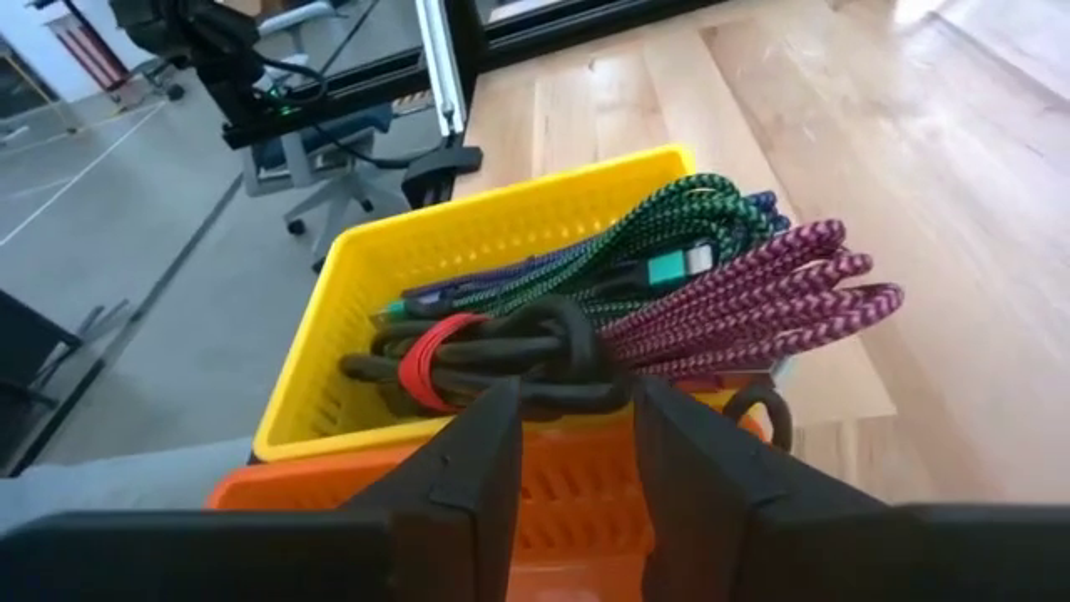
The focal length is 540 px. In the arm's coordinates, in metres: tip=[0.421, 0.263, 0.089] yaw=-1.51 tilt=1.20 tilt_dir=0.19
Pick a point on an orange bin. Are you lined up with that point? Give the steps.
Orange bin: pixel (569, 500)
Spot straight below the gripper: (626, 500)
Offset right in the image ≈ -0.016 m
Offset up in the image ≈ 0.004 m
Image right, in the arm's axes = (cos(yaw), sin(yaw)) = (cos(-1.51), sin(-1.51)) = (0.061, -0.998)
Image up, in the arm's axes = (-sin(yaw), cos(yaw)) = (0.998, 0.061)
Move = offset right × image right + offset up × image up = -0.016 × (0.061, -0.998) + 0.004 × (0.998, 0.061) = (0.003, 0.016) m
Goal = tip + move = (0.421, 0.263) + (0.003, 0.016) = (0.424, 0.279) m
Distance to move = √(0.003² + 0.016²) = 0.016 m
Lined up (within 0.02 m)? 0.016 < 0.02, so yes
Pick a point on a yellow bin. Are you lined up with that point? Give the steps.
Yellow bin: pixel (500, 251)
Spot straight below the gripper: (626, 500)
Offset right in the image ≈ -0.039 m
Offset up in the image ≈ 0.117 m
Image right, in the arm's axes = (cos(yaw), sin(yaw)) = (cos(-1.51), sin(-1.51)) = (0.061, -0.998)
Image up, in the arm's axes = (-sin(yaw), cos(yaw)) = (0.998, 0.061)
Move = offset right × image right + offset up × image up = -0.039 × (0.061, -0.998) + 0.117 × (0.998, 0.061) = (0.114, 0.046) m
Goal = tip + move = (0.421, 0.263) + (0.114, 0.046) = (0.535, 0.309) m
Distance to move = √(0.114² + 0.046²) = 0.123 m
Lined up (within 0.02 m)? 0.123 ≥ 0.02, so no
